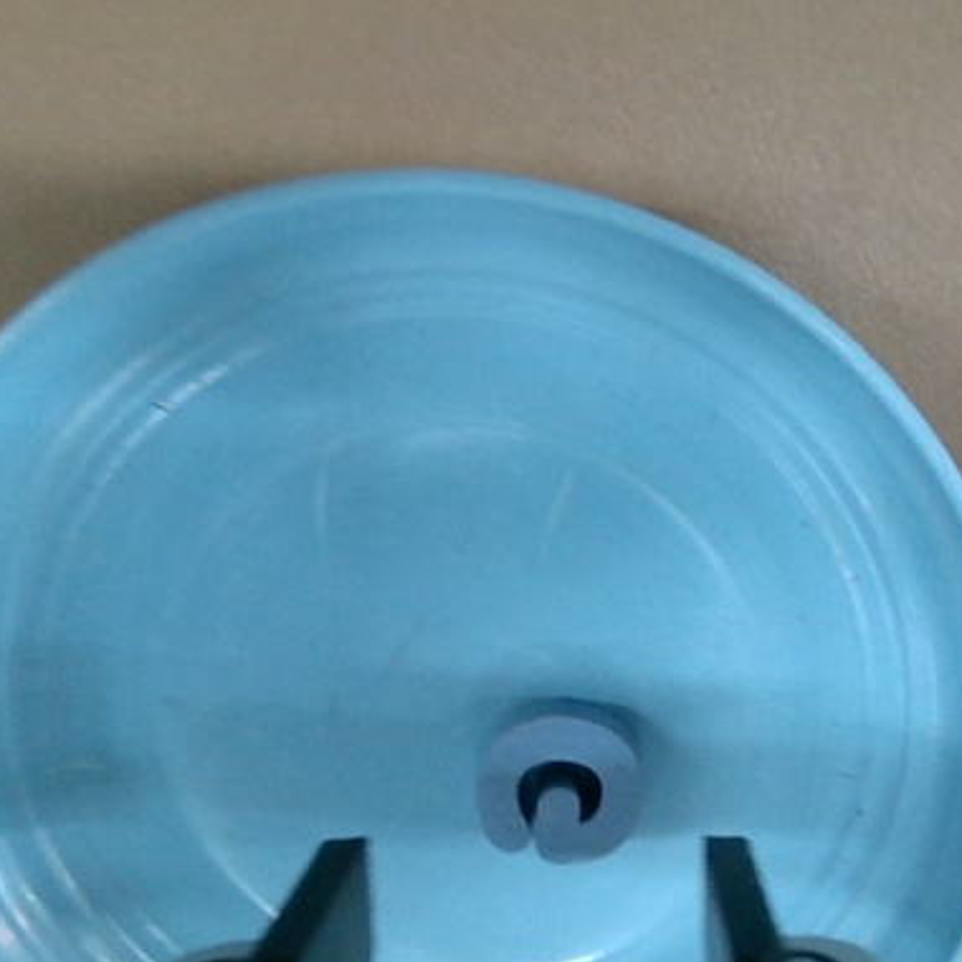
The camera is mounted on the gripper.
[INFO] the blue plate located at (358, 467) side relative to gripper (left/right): Left.
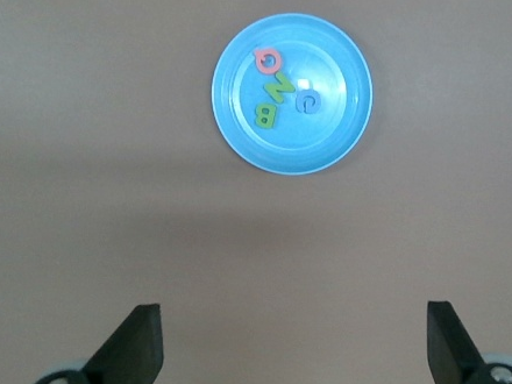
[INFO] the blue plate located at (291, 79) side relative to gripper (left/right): Left.
